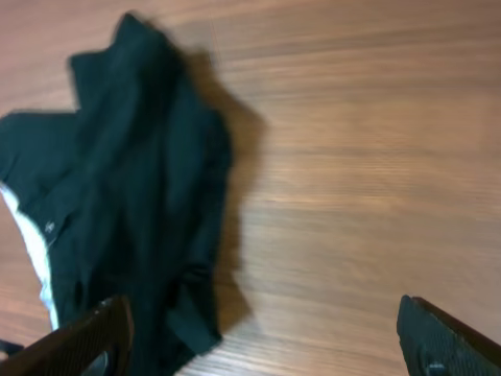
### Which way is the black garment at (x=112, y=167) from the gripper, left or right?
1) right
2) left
2

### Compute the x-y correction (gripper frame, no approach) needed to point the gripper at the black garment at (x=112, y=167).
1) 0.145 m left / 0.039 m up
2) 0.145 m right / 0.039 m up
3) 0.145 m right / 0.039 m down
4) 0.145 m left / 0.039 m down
4

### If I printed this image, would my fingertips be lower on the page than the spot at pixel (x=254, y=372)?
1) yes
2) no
2

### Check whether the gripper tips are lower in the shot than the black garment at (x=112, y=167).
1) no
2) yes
2

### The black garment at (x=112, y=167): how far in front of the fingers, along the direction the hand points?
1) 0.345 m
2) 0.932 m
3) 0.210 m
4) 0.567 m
3

